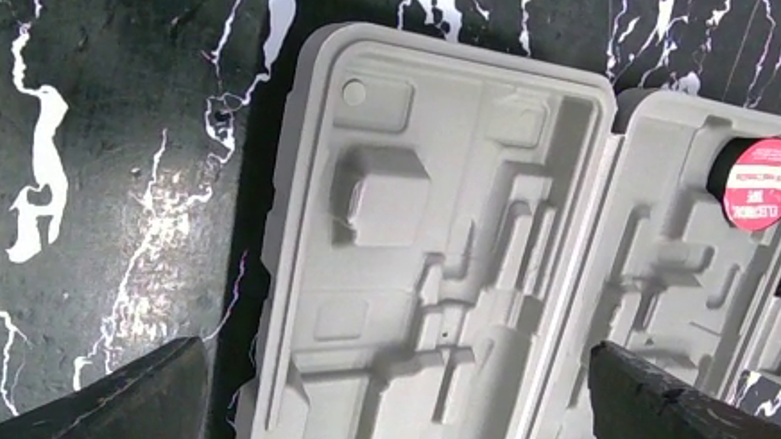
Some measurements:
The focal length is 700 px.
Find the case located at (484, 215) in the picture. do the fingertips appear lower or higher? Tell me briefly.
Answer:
The fingertips are lower in the picture.
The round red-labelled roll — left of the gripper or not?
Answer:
Nope
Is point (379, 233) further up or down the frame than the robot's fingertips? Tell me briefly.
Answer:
In the frame, point (379, 233) appears further up.
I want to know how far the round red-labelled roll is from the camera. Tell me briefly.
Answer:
Estimated at 307 millimeters.
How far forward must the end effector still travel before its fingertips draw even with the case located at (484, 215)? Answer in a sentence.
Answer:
The case is 103 millimeters ahead.
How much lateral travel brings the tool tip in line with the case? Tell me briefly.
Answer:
Best guess: 32 millimeters to the right.
